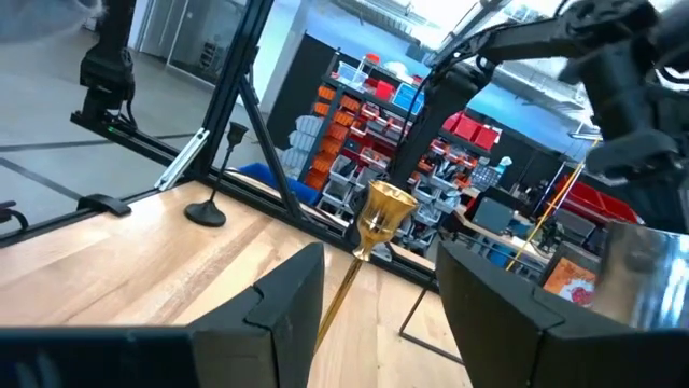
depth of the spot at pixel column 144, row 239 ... 470 millimeters
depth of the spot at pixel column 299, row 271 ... 82 millimeters
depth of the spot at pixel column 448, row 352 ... 537 millimeters
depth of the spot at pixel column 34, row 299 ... 317 millimeters
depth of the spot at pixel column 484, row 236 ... 2202 millimeters
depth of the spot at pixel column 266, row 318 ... 61 millimeters
